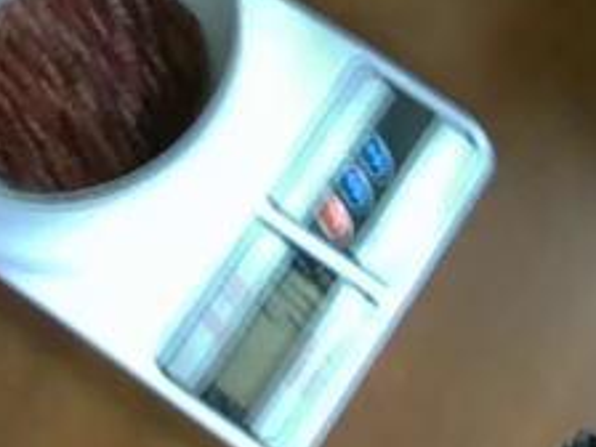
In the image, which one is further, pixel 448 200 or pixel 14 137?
pixel 448 200

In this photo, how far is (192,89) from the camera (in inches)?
12.18

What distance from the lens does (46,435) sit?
329 mm

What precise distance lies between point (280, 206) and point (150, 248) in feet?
0.170

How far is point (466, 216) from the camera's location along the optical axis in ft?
1.178

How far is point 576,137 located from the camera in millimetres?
369

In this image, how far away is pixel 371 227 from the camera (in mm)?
337

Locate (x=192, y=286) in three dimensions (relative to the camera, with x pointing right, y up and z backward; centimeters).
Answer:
(-4.0, -2.3, -32.1)

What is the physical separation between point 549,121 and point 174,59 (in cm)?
15.8

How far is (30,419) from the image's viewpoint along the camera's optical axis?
0.330m

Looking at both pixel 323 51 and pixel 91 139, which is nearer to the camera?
pixel 91 139

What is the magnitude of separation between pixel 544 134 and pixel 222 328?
155mm

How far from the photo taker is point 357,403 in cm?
34.2

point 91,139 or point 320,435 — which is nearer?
point 91,139

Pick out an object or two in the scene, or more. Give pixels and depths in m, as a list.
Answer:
- scale (397, 232): 0.338 m

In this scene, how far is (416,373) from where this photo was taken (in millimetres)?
346

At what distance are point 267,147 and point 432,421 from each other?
0.396ft

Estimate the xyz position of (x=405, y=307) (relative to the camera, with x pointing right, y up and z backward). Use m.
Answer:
(0.040, -0.032, -0.350)
